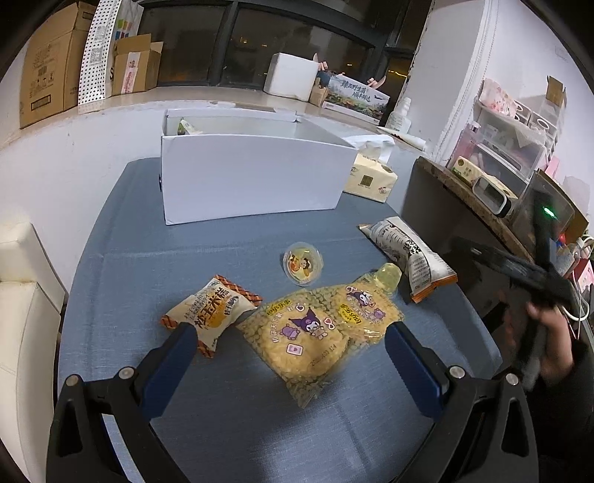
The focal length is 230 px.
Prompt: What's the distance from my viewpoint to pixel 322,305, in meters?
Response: Close to 0.218 meters.

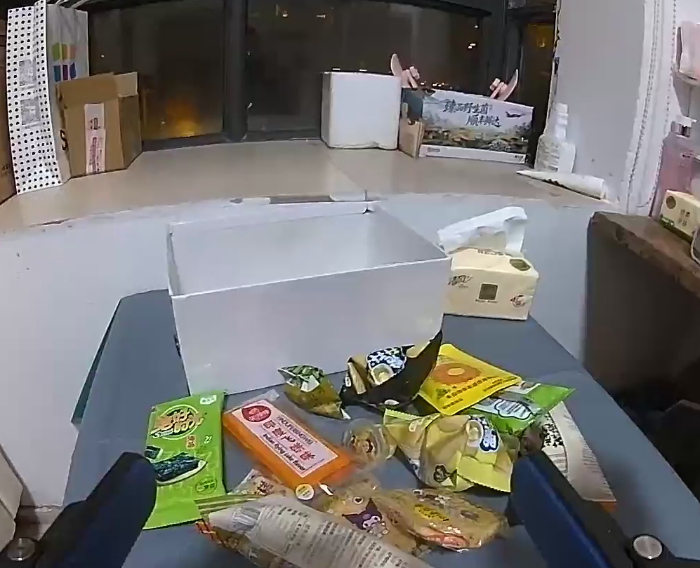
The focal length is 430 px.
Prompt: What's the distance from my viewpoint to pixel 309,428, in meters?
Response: Close to 0.358 meters.

